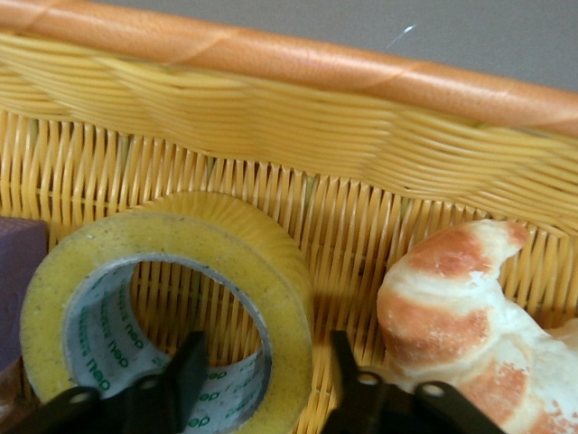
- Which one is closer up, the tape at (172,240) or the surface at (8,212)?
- The tape at (172,240) is in front.
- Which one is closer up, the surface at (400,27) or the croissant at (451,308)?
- The croissant at (451,308) is in front.
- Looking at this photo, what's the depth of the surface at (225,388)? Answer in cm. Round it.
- About 16 centimetres from the camera.
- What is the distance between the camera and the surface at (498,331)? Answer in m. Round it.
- The depth is 0.13 metres.
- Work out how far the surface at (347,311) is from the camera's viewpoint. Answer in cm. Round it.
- Close to 17 centimetres.
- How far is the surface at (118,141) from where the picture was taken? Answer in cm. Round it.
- The camera is 16 centimetres from the surface at (118,141).
